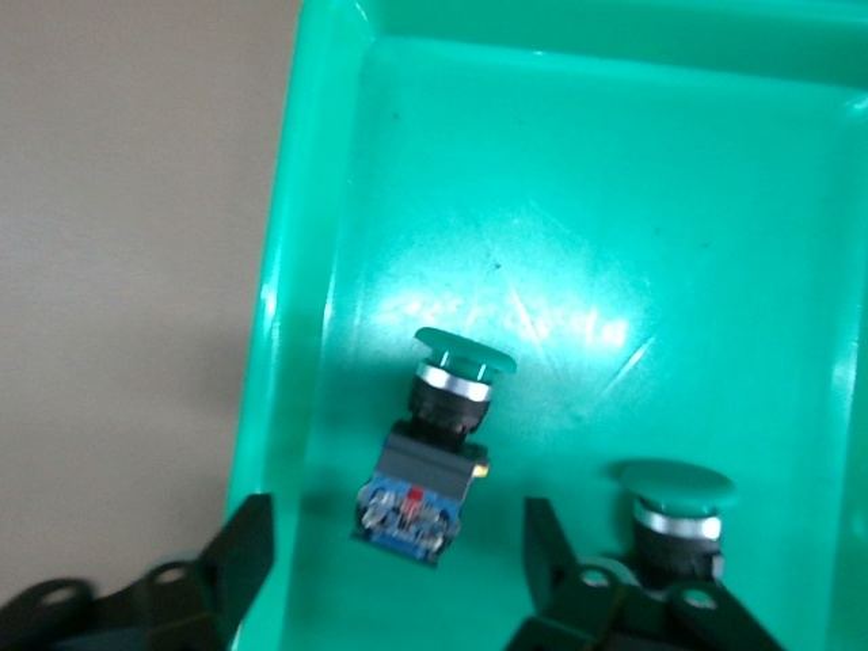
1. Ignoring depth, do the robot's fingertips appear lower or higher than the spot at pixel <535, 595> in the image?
higher
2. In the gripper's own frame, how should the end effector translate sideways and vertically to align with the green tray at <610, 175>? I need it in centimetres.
right 8.3 cm, then up 11.6 cm
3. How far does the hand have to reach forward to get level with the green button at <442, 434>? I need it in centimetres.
2.6 cm
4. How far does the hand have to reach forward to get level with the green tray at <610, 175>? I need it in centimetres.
6.4 cm
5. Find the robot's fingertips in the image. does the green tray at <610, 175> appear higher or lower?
higher
